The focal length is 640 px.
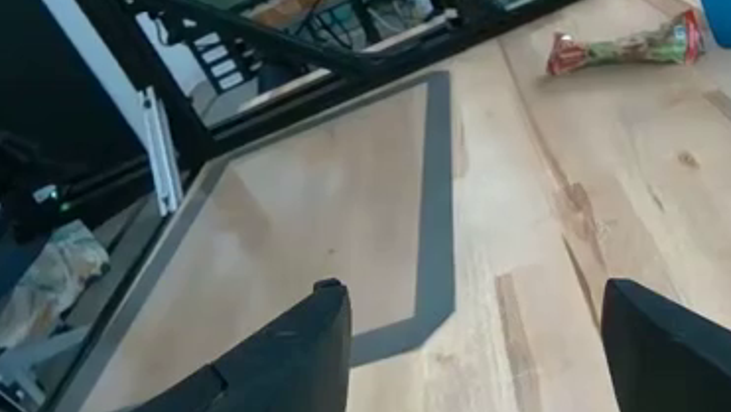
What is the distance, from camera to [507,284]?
34.3 centimetres

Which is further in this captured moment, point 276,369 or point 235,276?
point 235,276

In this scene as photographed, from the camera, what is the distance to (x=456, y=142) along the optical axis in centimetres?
52.4

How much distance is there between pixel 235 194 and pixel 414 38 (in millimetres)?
275

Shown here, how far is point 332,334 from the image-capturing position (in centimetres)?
8.9

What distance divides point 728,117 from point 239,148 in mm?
552

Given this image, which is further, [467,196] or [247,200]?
[247,200]

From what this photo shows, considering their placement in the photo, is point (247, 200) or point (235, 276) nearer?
point (235, 276)

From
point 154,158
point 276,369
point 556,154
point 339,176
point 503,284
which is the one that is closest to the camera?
point 276,369

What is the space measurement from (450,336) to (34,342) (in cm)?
253.9

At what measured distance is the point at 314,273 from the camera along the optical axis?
0.455m

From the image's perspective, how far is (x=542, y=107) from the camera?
1.647ft

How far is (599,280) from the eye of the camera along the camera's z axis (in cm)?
31.2

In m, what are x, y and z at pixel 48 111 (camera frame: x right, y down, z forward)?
(-1.478, -0.445, 3.181)

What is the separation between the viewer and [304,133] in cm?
72.4

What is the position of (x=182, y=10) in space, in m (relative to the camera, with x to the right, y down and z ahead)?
(-0.197, -0.212, 0.722)

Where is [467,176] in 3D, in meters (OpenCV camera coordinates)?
(0.075, -0.022, 0.465)

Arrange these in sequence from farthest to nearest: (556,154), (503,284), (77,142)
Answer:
(77,142)
(556,154)
(503,284)

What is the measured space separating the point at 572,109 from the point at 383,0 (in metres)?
1.316

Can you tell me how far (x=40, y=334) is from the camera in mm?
2575

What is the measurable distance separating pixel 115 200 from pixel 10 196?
0.394ft

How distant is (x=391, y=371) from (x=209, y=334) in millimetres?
169

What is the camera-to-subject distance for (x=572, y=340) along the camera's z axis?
28.9 cm
